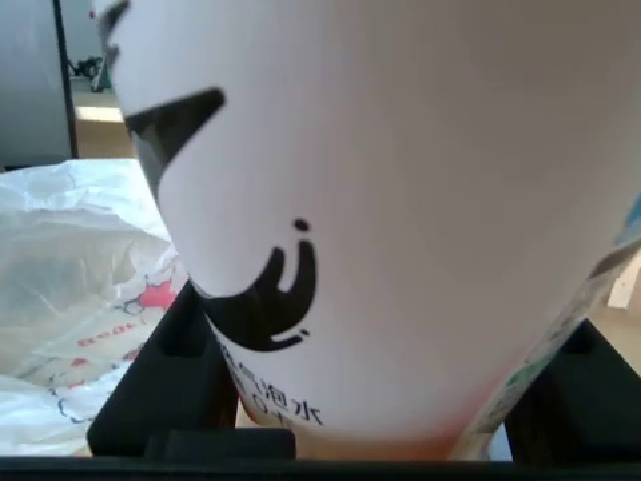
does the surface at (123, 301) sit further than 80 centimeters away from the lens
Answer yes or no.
No

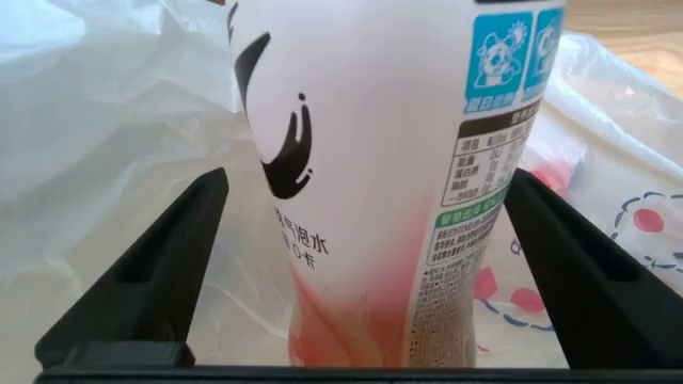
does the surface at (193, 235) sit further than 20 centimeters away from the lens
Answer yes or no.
No

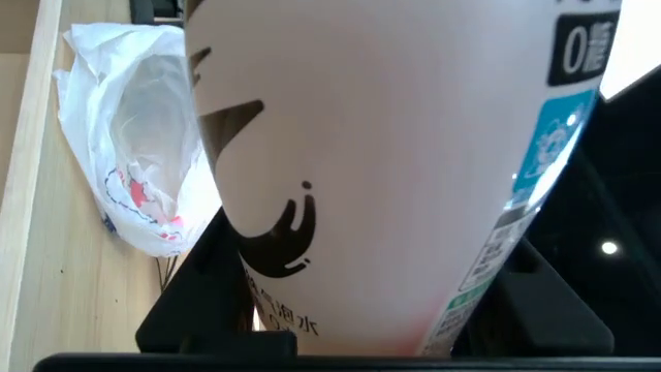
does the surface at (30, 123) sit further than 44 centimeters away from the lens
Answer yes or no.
No

